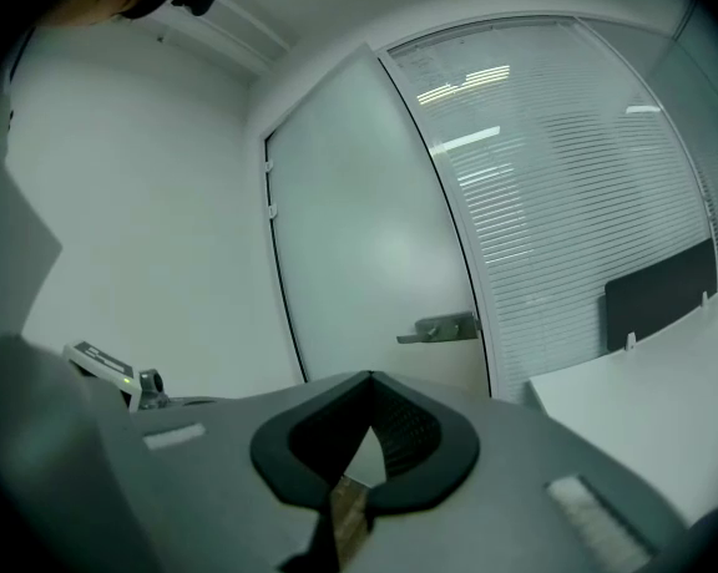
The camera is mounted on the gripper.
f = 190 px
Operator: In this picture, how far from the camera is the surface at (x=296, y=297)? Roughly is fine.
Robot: 92 centimetres
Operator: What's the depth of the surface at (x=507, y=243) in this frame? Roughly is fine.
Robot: 47 centimetres
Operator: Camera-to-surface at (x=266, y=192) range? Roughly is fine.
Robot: 99 centimetres
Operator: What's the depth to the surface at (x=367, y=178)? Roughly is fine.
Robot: 69 centimetres
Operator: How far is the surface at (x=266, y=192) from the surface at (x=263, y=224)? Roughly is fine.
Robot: 21 centimetres
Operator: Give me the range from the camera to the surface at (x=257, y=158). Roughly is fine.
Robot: 100 centimetres
